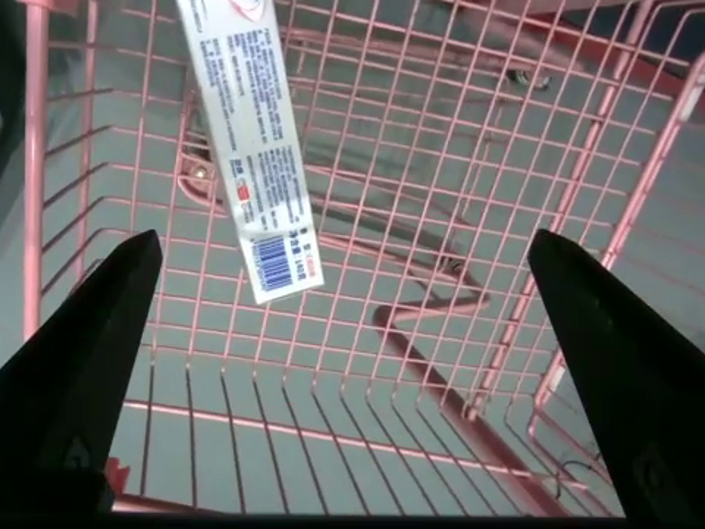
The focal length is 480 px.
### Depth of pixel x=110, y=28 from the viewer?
roughly 727 mm

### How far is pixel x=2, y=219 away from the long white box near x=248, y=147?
roughly 852 mm

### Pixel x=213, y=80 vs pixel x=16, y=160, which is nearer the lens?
pixel x=213, y=80

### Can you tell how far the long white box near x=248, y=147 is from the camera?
roughly 240 mm

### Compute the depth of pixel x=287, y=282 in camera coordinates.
roughly 280 mm

